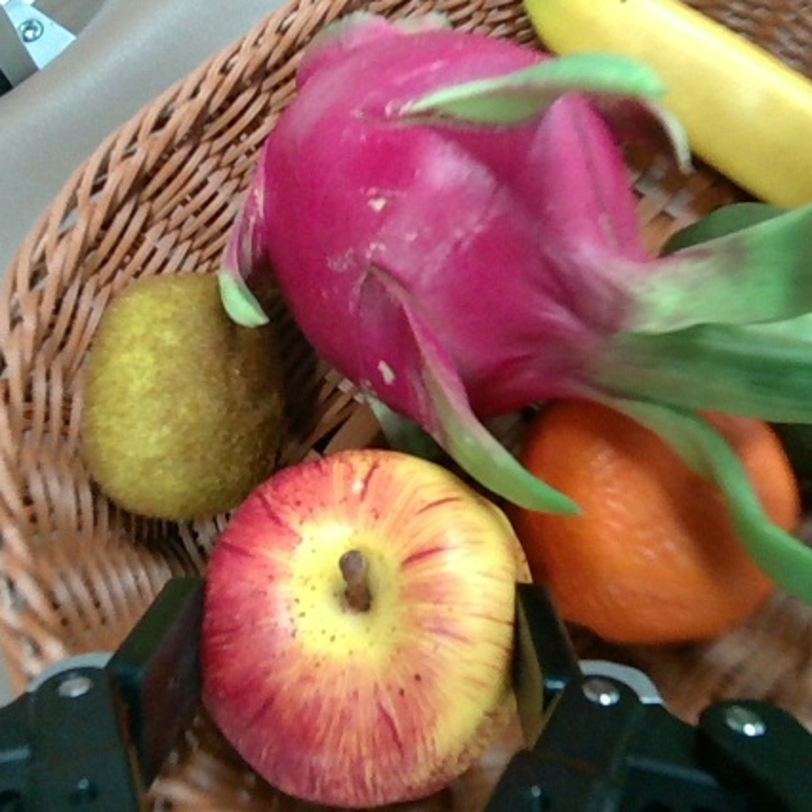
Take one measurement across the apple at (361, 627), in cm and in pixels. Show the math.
True size: about 6.1 cm
Opposite edges: (205, 613), (512, 642)
Size in the image = sqrt((512 - 205)^2 + (642 - 613)^2) = 308 px
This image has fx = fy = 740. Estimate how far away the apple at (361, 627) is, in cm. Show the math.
Depth = focal length * true size / size in the image = 740 * 6.1 / 308 = 14.7 cm
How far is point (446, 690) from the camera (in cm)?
13.9
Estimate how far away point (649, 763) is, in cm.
10.3
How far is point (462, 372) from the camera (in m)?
0.169
